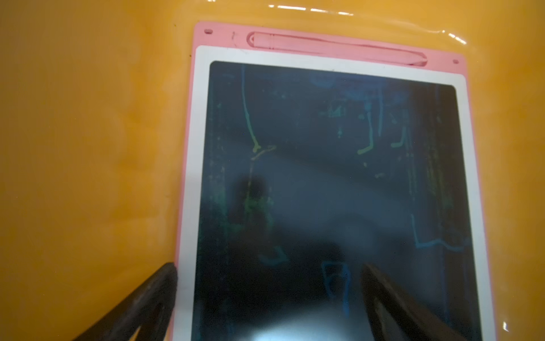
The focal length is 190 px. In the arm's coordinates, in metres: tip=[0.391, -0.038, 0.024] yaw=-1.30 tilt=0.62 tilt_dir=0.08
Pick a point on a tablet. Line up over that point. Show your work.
Tablet: at (330, 179)
Spot straight below the gripper: (267, 267)
Offset right in the picture ~ 0.036 m
Offset up in the picture ~ 0.045 m
Picture right, in the arm's axes = (cos(yaw), sin(yaw)) = (cos(-1.30), sin(-1.30)) = (0.267, -0.964)
Picture up, in the arm's axes = (-sin(yaw), cos(yaw)) = (0.964, 0.267)
Move = offset right * picture right + offset up * picture up = 0.036 * (0.267, -0.964) + 0.045 * (0.964, 0.267) = (0.053, -0.023) m
Goal = tip + move = (0.391, -0.038) + (0.053, -0.023) = (0.444, -0.061) m
Distance to move = sqrt(0.053**2 + (-0.023)**2) = 0.058 m
Lined up before moving (within 0.02 m)? 0.058 >= 0.02, so no
